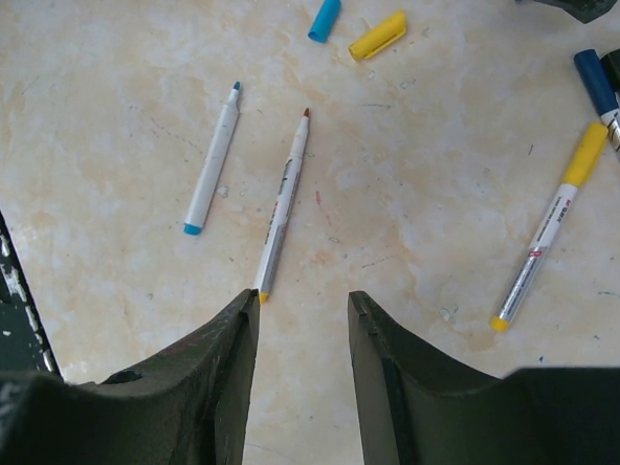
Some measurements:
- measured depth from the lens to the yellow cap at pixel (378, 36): 11 in.
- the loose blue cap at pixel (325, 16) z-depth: 11 in.
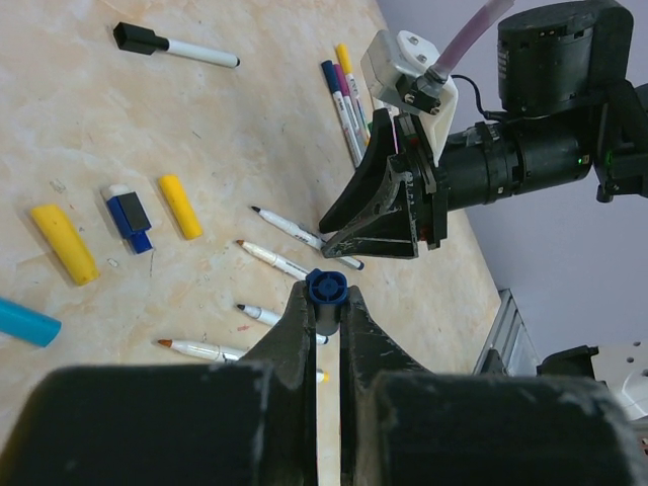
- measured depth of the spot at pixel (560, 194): 27 in.
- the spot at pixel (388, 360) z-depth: 3 in.
